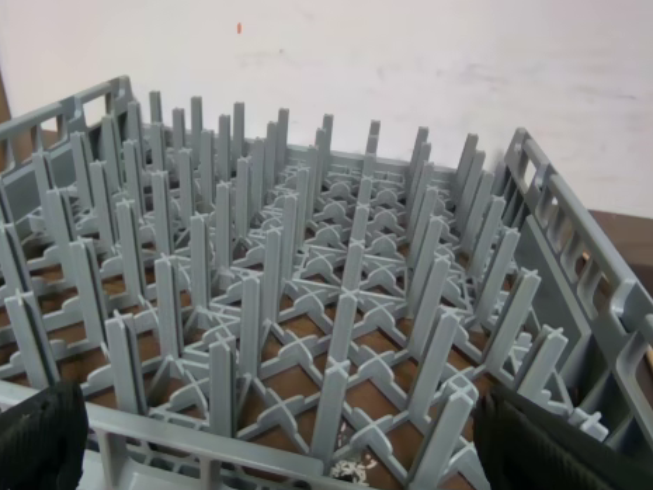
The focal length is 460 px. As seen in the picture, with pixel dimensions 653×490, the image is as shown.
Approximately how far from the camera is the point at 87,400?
26.7 cm

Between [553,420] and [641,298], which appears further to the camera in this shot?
[641,298]

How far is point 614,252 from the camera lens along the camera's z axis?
0.30m

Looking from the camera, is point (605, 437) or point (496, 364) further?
point (496, 364)

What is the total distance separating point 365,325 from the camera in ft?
1.13

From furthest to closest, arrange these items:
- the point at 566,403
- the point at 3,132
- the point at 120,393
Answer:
the point at 3,132 → the point at 566,403 → the point at 120,393

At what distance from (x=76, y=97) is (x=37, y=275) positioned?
21.3cm

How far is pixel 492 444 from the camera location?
0.301 feet

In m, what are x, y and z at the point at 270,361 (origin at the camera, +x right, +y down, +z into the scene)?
(-0.038, 0.077, 0.300)

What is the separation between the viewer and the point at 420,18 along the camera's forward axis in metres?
0.52

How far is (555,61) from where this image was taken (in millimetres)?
526

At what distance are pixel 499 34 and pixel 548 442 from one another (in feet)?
1.76

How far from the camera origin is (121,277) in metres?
0.37

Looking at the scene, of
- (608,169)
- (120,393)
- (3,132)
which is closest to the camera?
(120,393)

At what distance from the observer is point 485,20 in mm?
512

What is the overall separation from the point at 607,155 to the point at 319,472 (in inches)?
22.20

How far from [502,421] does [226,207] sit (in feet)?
0.96

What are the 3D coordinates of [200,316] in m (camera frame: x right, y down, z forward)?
(-0.093, 0.052, 0.326)

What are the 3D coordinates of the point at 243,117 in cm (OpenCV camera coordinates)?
(-10.3, -15.6, 55.2)

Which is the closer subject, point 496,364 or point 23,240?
point 496,364

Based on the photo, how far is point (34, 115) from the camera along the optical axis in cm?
39.6

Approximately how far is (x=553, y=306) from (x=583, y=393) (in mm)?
68

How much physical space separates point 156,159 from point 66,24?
0.722 feet
